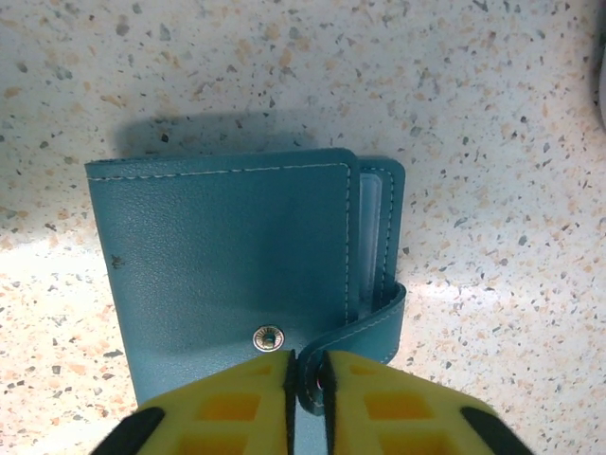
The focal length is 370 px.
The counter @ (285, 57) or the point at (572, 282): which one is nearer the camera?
counter @ (285, 57)
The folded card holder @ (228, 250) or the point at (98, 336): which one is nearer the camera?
folded card holder @ (228, 250)
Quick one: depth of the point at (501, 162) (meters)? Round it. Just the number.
0.12
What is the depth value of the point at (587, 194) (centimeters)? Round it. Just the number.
14
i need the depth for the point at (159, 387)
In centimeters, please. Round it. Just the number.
11
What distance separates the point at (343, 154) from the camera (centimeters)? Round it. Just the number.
9
